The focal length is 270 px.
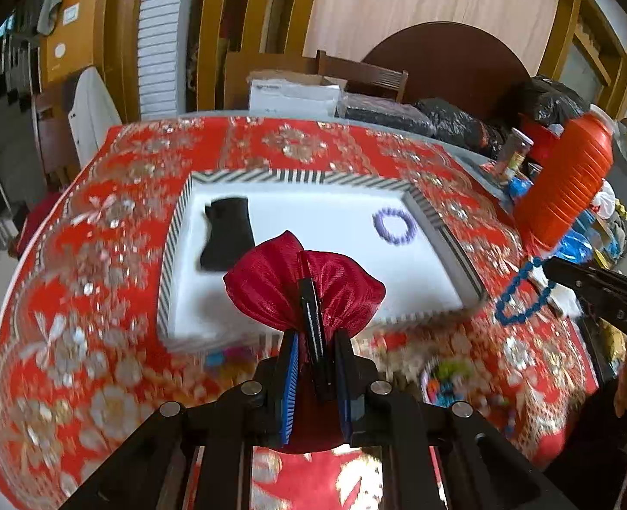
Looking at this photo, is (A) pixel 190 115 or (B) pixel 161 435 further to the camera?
(A) pixel 190 115

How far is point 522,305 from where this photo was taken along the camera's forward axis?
0.305 metres

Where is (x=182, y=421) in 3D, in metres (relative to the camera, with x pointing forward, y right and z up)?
(0.060, -0.039, -0.048)

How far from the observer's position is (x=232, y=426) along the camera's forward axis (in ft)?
0.193

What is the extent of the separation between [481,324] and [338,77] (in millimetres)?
983

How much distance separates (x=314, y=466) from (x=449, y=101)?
4.980 ft

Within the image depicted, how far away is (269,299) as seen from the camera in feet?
0.410

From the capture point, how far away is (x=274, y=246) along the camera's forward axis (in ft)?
0.448

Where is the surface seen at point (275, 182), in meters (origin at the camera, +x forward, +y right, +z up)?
(0.349, -0.051, 0.097)

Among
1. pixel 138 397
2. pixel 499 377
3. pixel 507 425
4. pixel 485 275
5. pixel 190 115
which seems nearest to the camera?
pixel 138 397

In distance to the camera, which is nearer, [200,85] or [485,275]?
[485,275]

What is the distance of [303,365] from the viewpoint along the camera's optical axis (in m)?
0.111

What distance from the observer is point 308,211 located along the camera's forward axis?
34.5 cm

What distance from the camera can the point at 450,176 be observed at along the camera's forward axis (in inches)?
21.37

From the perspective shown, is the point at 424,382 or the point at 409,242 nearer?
the point at 424,382

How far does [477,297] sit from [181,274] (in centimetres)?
32.7

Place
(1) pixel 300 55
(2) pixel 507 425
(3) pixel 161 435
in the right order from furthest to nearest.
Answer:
(1) pixel 300 55 > (2) pixel 507 425 > (3) pixel 161 435

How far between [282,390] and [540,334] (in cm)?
40.3

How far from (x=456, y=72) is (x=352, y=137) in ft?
3.267

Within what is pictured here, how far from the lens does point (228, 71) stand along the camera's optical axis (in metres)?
0.829

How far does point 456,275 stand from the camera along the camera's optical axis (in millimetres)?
303

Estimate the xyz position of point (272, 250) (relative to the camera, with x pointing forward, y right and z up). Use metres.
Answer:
(0.135, -0.021, 0.002)

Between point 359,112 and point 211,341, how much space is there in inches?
29.10
